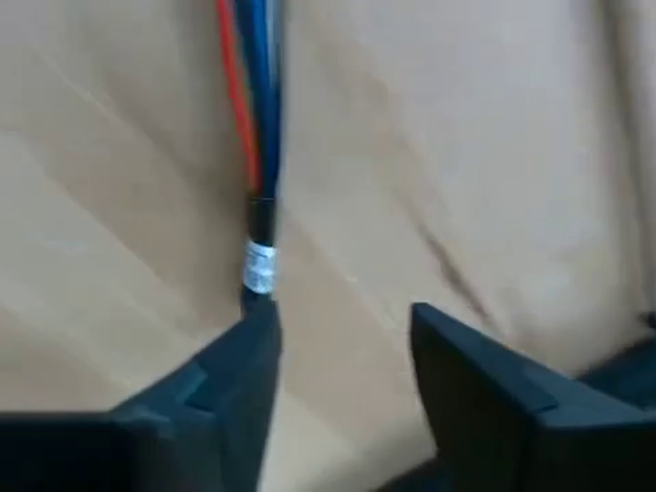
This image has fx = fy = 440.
The direct distance between point (274, 443) and the white label at (261, 260) works out to 9.8 centimetres.
The distance between the camera and the white label at (261, 260) comes out to 14.3 centimetres.
Point (477, 71) lies at roughly 13.4 centimetres from the camera.
Measured from the camera, point (63, 41) is 10.5 centimetres away.
